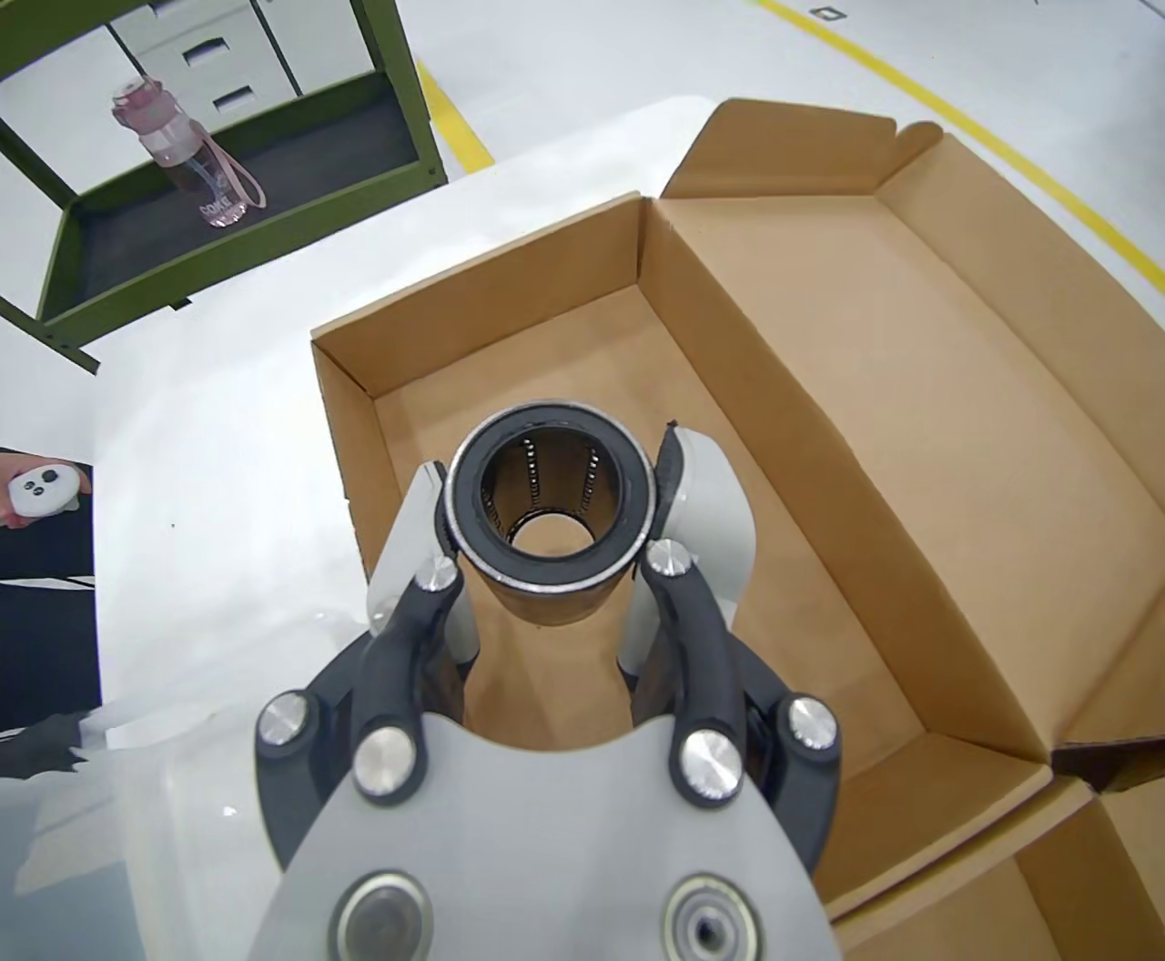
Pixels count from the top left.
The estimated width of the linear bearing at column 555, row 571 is 5 cm.
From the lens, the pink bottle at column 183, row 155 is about 60 cm away.
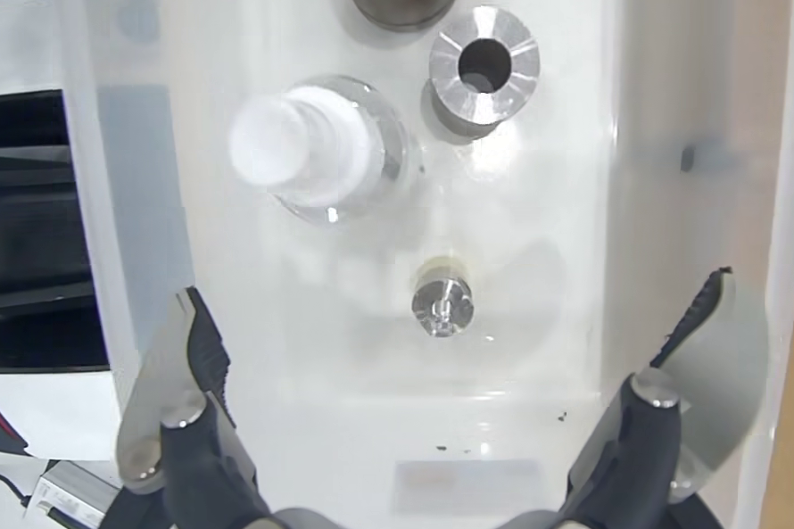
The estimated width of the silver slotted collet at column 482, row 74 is 4 cm.
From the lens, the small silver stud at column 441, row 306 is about 18 cm away.
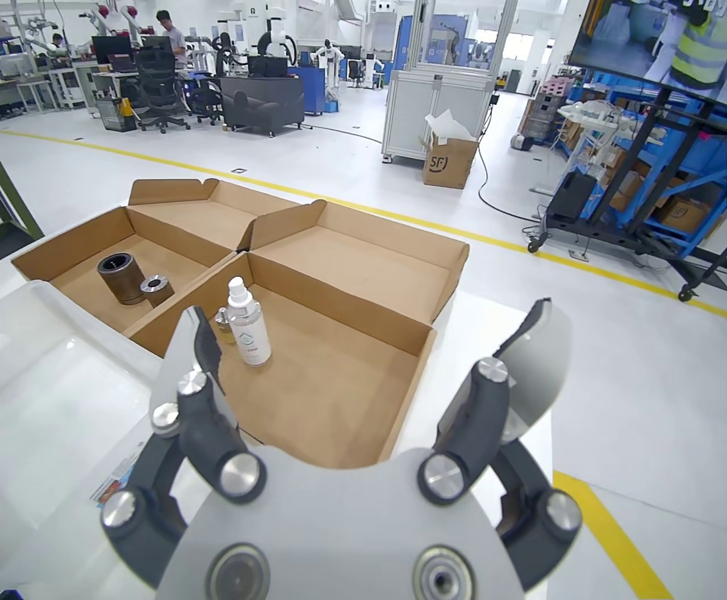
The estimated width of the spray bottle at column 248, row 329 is 4 cm.
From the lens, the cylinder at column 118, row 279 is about 40 cm away.
